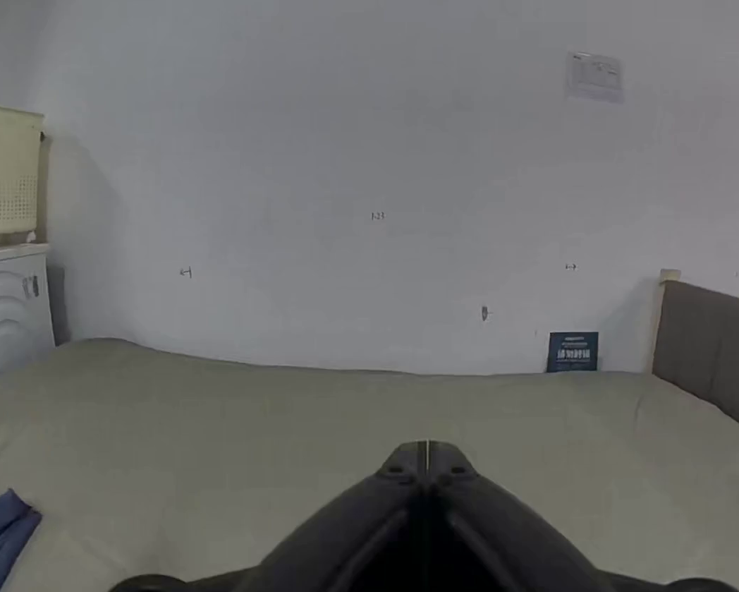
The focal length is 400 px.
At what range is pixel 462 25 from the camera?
3.386ft

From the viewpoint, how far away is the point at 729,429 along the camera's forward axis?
23.60 inches

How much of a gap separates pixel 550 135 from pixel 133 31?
61.17 inches

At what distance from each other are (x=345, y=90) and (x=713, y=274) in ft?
4.648

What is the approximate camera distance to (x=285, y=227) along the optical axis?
120.1 centimetres

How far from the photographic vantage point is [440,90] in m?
1.080

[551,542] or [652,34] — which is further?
[652,34]

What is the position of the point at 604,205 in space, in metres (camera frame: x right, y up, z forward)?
(0.727, 0.279, 1.078)

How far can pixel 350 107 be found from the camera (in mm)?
1120

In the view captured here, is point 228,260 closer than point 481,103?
No

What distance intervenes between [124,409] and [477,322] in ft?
3.270

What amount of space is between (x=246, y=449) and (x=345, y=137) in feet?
2.889

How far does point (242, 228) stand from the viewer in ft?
3.991

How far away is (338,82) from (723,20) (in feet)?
4.992

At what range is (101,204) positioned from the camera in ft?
4.154

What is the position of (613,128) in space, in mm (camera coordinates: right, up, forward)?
(759, 532, 1030)

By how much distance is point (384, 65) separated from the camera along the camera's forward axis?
42.76 inches

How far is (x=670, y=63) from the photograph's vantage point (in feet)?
3.117

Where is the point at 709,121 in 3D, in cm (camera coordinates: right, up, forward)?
(118.3, 61.2, 96.7)

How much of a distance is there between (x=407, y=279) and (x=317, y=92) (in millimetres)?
640

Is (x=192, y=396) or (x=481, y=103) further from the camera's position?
(x=481, y=103)
